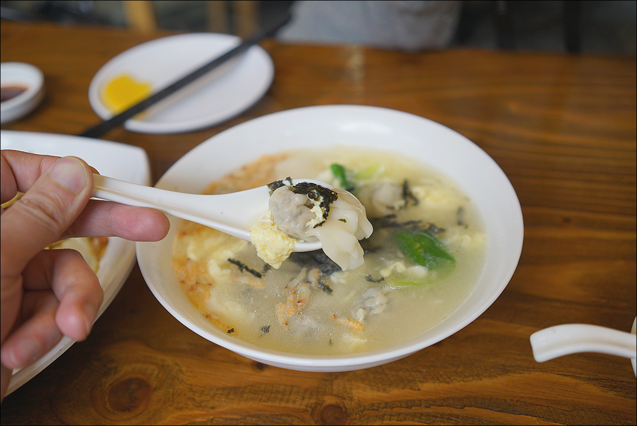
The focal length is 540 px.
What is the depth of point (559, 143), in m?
0.371
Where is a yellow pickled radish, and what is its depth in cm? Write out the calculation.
Pixel: (124, 93)
Endpoints: (102, 99), (150, 85)
Size in the image = √((150 − 102)² + (99 − 85)²) = 50 px
Real size ≈ 4.2 cm
Depth = focal length × real size / size in the image = 540 × 4.2 / 50 = 45.4 cm
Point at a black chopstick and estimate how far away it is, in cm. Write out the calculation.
Pixel: (184, 80)
Endpoints: (83, 136), (289, 19)
Size in the image = √((289 − 83)² + (136 − 19)²) = 237 px
Real size ≈ 17.7 cm
Depth = focal length × real size / size in the image = 540 × 17.7 / 237 = 40.3 cm
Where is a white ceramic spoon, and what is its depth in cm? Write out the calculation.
Pixel: (200, 206)
Endpoints: (93, 188), (320, 242)
Size in the image = √((320 − 93)² + (242 − 188)²) = 233 px
Real size ≈ 11.4 cm
Depth = focal length × real size / size in the image = 540 × 11.4 / 233 = 26.4 cm
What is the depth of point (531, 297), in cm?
27.9
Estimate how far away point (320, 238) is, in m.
0.252
